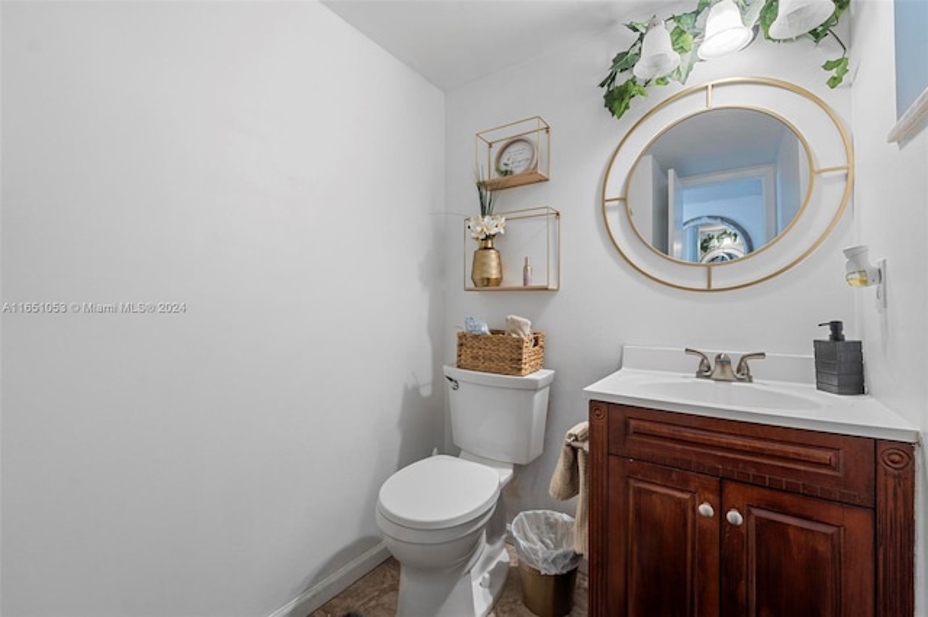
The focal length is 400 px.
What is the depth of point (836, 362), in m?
1.14
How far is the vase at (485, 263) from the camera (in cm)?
185.5
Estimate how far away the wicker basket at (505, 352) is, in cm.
168.3
